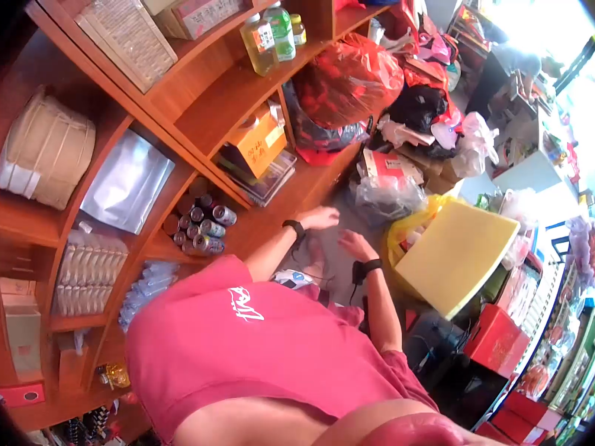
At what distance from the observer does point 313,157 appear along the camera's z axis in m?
0.960

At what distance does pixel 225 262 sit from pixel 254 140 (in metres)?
0.433

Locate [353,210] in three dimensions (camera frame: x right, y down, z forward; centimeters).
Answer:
(40.4, -9.4, 162.7)

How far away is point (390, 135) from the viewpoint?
46.07 inches

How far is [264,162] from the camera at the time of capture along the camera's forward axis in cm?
84.3

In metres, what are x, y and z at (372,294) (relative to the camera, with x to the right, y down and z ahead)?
(0.196, 0.189, 0.556)

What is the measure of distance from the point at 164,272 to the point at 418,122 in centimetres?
195.4

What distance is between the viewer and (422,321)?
659mm

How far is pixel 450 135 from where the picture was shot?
110.1 centimetres

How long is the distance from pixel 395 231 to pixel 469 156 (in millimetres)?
715

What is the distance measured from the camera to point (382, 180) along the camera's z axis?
43.36 inches

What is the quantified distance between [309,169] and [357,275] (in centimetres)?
50.6

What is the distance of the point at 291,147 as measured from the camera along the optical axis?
0.916m

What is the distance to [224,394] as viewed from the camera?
149mm

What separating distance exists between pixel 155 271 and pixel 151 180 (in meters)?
0.467

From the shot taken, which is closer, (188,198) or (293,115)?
(293,115)

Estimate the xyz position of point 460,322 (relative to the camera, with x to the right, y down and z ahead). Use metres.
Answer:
(0.828, 0.508, 0.862)

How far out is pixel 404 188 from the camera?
1.092 metres

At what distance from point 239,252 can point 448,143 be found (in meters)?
1.316
